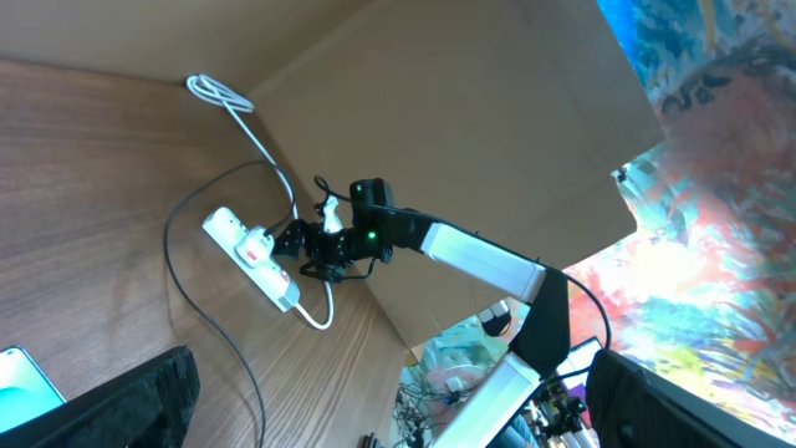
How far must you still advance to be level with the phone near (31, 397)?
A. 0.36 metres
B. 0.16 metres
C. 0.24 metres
B

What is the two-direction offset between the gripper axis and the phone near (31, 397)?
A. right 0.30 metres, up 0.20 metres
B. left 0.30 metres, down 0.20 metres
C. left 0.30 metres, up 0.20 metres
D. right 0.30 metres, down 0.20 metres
B

